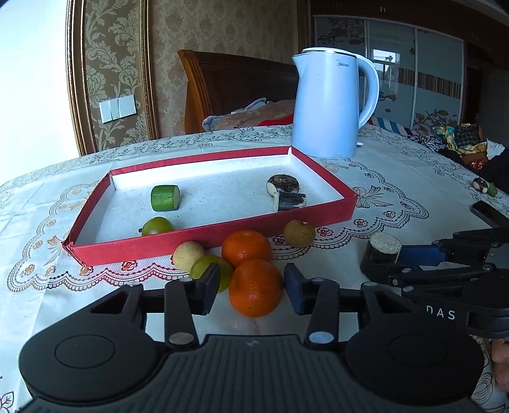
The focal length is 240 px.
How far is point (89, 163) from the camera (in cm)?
49.4
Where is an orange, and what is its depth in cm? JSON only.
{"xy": [255, 291], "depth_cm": 15.4}
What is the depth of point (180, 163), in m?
0.368
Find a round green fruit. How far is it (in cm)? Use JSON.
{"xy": [156, 225], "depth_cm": 21.9}
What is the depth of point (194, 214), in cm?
28.9
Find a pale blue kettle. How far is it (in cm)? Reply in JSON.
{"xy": [327, 121], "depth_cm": 43.9}
